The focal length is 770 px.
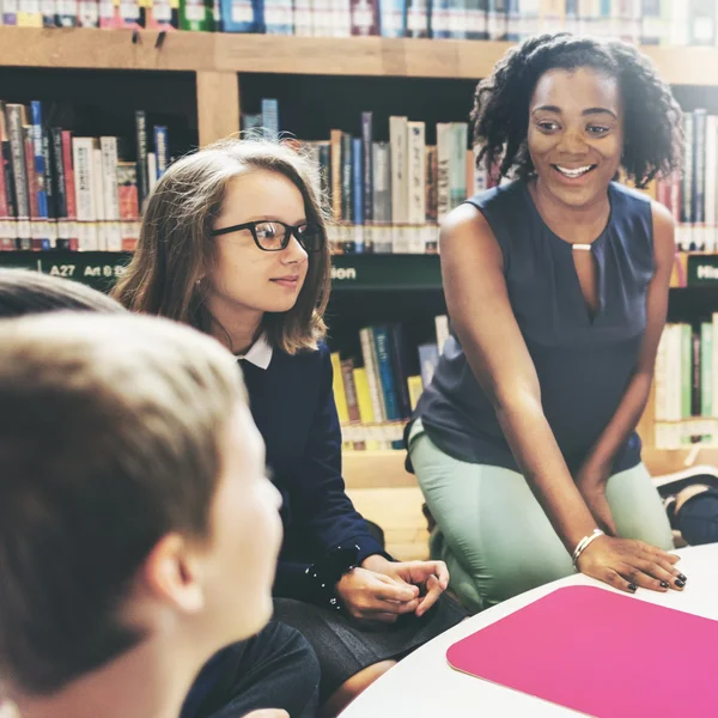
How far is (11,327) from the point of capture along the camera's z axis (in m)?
0.38

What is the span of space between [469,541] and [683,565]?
1.80 ft

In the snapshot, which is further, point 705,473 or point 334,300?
point 334,300

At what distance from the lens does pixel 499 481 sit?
1540 millimetres

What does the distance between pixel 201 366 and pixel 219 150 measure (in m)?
1.01

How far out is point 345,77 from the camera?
6.95ft

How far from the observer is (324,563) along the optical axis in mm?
1224

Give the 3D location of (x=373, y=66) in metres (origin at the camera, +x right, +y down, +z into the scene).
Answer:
(0.04, -0.75, 1.96)

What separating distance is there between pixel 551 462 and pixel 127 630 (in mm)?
1049

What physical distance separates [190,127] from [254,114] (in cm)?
24

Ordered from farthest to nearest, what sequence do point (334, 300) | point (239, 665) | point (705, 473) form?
point (334, 300), point (705, 473), point (239, 665)

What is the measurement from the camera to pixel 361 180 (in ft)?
6.79

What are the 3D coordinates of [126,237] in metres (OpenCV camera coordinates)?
(-0.60, -0.31, 1.99)

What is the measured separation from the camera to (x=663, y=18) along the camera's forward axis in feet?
6.81

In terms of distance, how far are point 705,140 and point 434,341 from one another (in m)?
0.95

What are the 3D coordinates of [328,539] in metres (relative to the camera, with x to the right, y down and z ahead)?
(-0.05, 0.30, 1.29)

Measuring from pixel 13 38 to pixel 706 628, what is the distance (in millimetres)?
1922

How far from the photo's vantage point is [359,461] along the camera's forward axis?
215 centimetres

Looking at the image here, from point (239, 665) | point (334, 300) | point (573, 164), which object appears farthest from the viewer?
point (334, 300)

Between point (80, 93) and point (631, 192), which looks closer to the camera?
point (631, 192)

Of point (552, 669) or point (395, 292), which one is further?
point (395, 292)

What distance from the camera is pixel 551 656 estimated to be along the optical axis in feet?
2.44

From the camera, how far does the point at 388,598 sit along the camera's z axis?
112 cm
